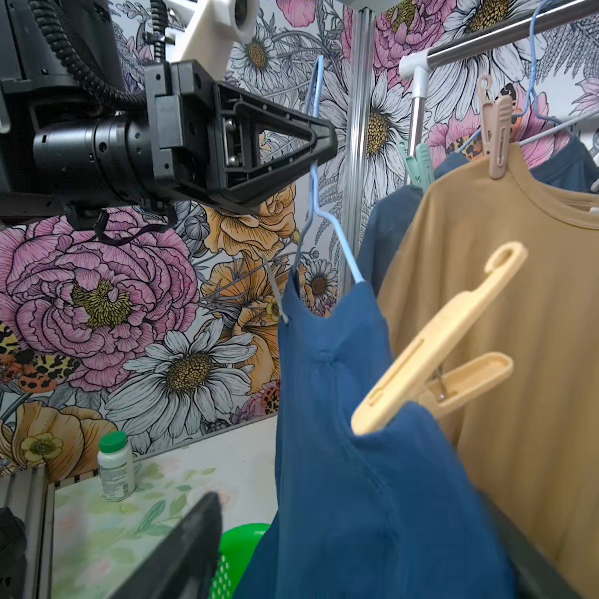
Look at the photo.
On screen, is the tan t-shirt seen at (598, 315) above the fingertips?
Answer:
Yes.
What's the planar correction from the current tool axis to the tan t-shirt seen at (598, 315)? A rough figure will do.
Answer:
You'd move 25 centimeters to the right and 6 centimeters down.
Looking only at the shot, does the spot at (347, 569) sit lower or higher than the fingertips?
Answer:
The spot at (347, 569) is lower in the shot.
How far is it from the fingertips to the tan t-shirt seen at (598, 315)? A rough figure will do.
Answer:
My estimate: 34 centimeters.
